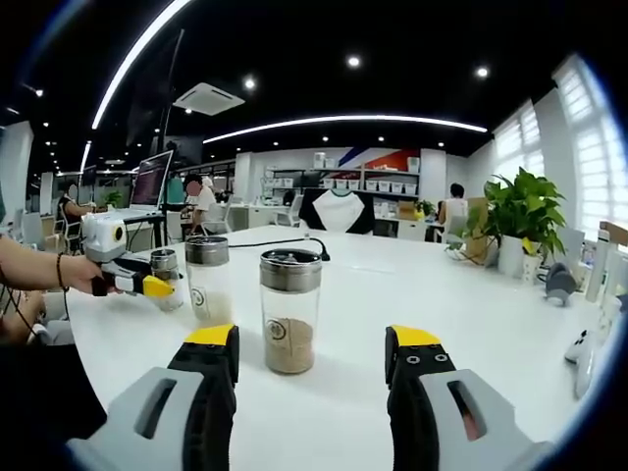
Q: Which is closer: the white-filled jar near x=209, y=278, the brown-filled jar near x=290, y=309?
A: The brown-filled jar.
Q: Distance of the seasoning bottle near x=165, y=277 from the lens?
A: 24.6 cm.
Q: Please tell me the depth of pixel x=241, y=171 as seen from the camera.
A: 546.3 cm.
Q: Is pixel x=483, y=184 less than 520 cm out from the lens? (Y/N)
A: Y.
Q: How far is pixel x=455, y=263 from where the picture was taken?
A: 59.9 cm.
